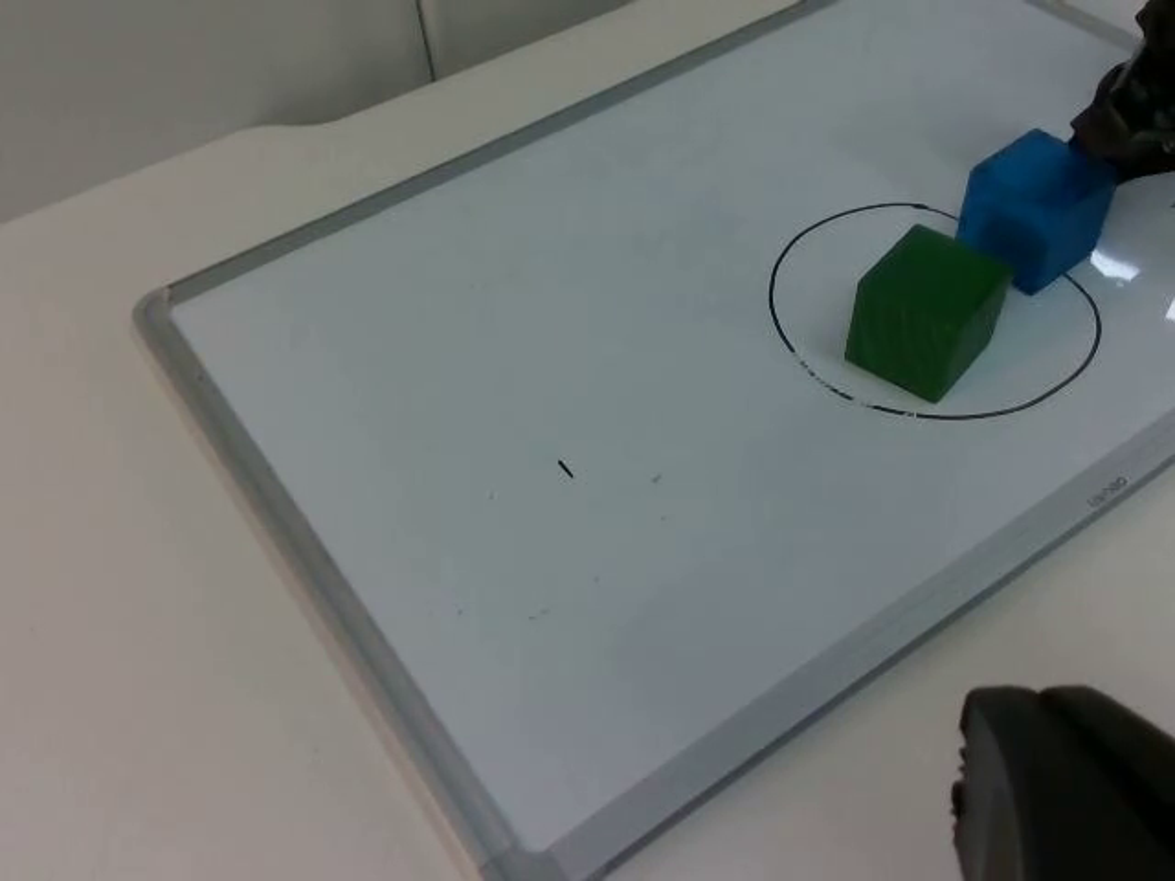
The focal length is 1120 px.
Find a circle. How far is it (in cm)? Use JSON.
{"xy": [1047, 340], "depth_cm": 53.4}
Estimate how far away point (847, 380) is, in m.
0.525
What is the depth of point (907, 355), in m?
0.500
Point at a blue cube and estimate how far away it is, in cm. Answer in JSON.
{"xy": [1038, 200], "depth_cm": 51.6}
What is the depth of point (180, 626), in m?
0.464
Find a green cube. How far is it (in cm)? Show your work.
Location: (928, 307)
Opposite edges: (890, 380), (959, 242)
Span in the image = √((959 - 890)² + (380 - 242)²) = 154 px
True span ≈ 6.7 cm
Depth = focal length · true span / span in the image = 1120 · 6.7 / 154 = 48.7 cm
